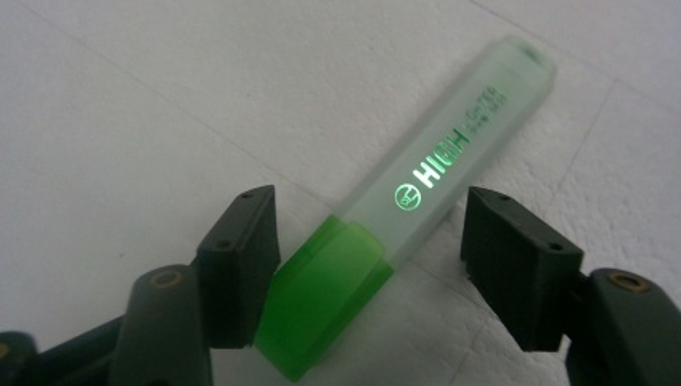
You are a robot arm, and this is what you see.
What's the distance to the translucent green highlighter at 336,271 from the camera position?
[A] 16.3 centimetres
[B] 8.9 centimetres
[B]
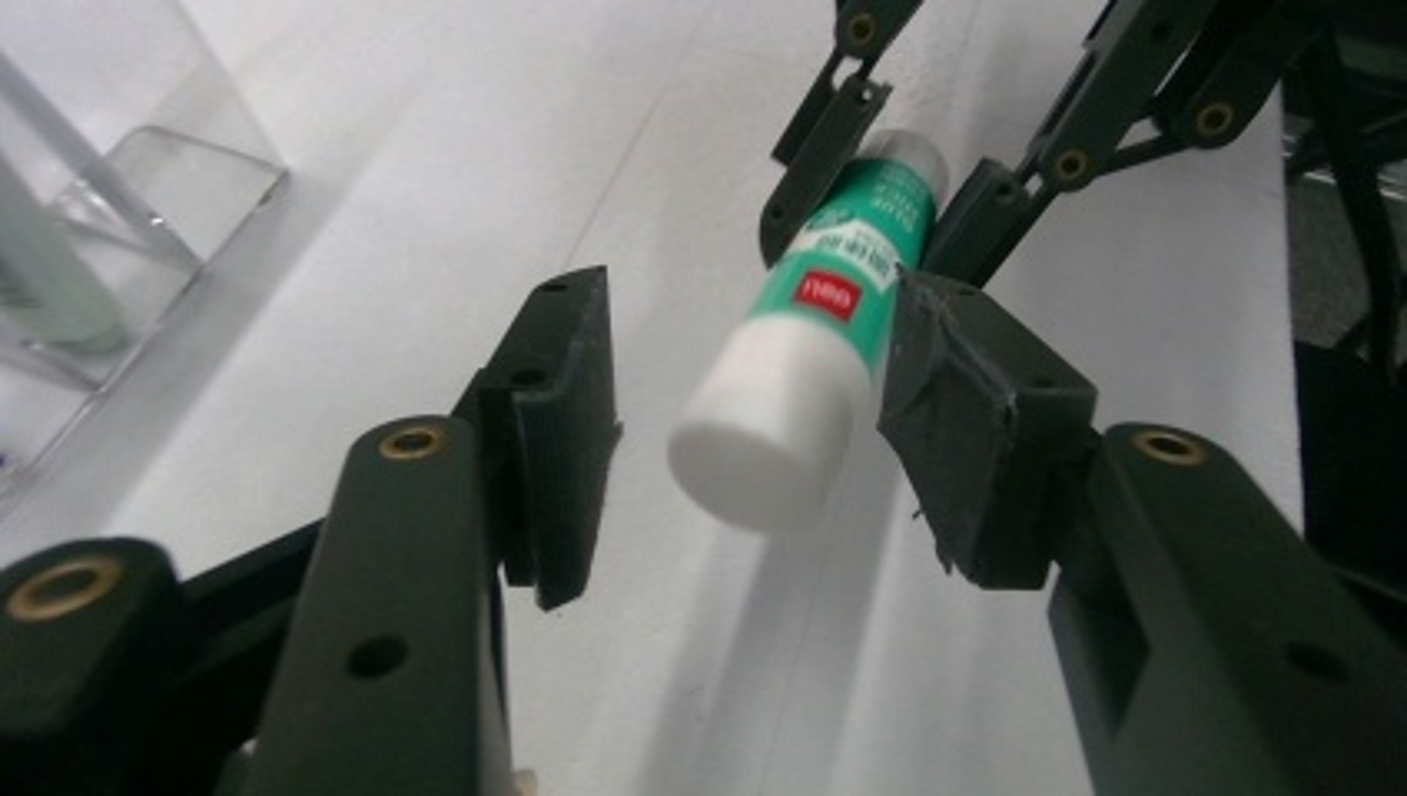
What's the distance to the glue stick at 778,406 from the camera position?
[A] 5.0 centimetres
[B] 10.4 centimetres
[B]
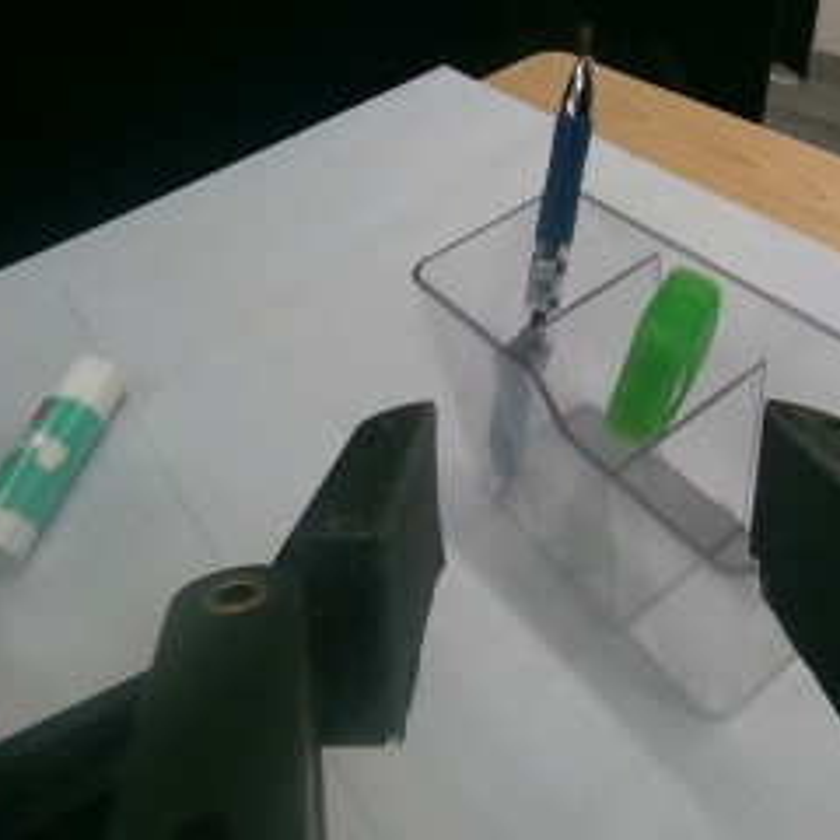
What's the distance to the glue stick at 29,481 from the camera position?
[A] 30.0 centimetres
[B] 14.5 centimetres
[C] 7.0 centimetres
[A]
